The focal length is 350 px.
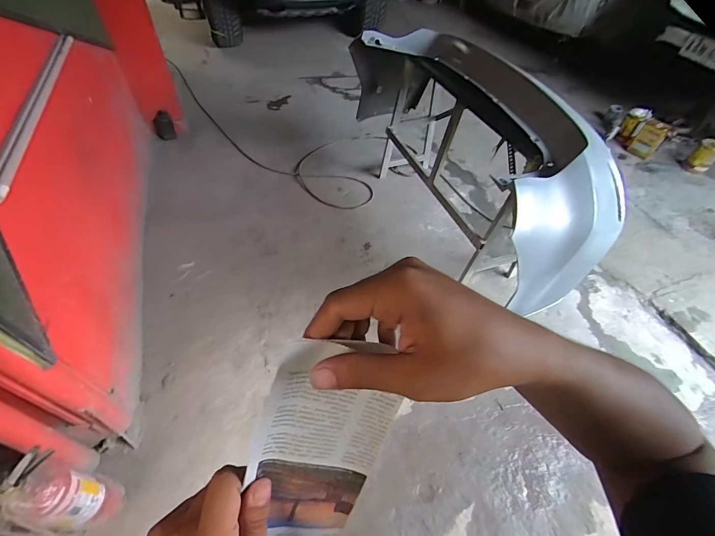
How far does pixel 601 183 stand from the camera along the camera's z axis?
3.431 feet

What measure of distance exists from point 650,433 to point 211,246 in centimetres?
226.3

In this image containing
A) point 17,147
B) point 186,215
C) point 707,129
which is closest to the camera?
point 17,147

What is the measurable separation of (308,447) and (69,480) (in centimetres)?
119.1

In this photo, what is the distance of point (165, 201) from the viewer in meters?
2.317

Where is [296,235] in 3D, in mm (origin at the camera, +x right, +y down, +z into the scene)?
(-404, -218, 2323)

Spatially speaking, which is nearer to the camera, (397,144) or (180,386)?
(180,386)

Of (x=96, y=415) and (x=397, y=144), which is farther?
(x=397, y=144)

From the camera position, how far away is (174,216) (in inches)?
89.08

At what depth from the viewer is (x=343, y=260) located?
2106mm

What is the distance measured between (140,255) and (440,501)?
1903mm

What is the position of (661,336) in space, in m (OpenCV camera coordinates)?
(1.274, 0.288, 1.475)

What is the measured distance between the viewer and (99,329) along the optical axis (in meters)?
1.395

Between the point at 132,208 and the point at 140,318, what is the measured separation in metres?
0.642

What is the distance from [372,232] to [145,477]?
1599 mm

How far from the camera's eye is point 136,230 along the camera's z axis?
199.5cm

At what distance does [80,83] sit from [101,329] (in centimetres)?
116.2

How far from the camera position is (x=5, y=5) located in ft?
3.889

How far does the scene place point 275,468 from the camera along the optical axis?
0.857 feet

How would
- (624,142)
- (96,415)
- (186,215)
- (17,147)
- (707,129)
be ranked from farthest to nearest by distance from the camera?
(186,215) > (624,142) > (707,129) > (96,415) > (17,147)

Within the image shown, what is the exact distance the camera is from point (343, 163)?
2.547 meters

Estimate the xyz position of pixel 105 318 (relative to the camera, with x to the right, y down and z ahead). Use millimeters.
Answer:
(-1024, 205, 1429)

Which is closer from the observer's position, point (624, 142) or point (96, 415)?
point (96, 415)
